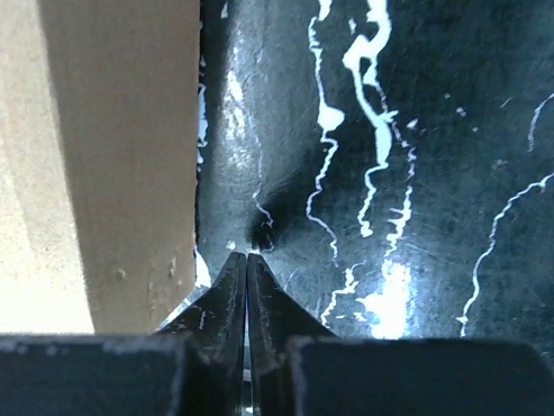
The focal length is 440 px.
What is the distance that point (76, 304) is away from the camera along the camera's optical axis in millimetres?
108

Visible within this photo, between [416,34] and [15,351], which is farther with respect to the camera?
[416,34]

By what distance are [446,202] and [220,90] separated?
72 mm

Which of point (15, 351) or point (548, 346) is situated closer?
point (15, 351)

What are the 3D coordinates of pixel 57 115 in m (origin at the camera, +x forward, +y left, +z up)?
(0.078, 0.040, 0.017)

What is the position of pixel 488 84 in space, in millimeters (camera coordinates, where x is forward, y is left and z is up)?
(109, -51, 30)

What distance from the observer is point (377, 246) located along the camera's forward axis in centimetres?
14.2

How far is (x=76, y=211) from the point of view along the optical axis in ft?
0.30

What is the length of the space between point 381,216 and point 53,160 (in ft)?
0.30

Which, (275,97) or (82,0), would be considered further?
(275,97)

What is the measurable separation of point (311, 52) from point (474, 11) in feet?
0.12

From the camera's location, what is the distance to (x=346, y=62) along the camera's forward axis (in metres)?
0.11

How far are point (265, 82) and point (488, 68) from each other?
0.06 metres

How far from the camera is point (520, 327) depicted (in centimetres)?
14.6

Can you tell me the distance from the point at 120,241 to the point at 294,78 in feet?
0.21

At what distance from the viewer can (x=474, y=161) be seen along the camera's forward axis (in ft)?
0.39

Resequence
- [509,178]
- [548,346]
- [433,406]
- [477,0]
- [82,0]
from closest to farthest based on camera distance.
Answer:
1. [433,406]
2. [82,0]
3. [477,0]
4. [509,178]
5. [548,346]

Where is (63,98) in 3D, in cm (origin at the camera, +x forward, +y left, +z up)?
(7.8, 3.9, 2.0)

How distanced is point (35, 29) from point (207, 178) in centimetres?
7.9

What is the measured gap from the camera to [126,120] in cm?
9.8

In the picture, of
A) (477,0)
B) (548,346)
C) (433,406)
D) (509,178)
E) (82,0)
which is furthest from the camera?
(548,346)

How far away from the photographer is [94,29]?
8.0 cm

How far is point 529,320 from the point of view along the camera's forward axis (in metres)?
0.14
